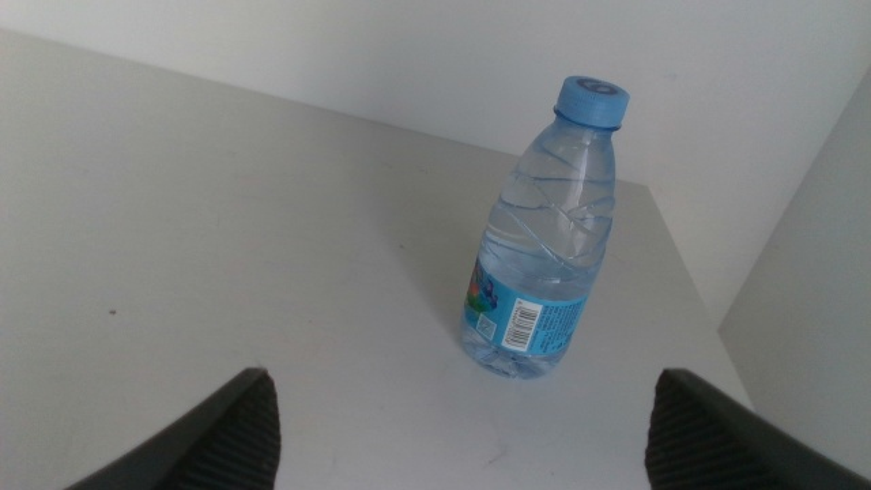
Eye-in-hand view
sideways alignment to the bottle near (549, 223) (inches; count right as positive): 2
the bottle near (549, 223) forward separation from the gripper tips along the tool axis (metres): 0.18
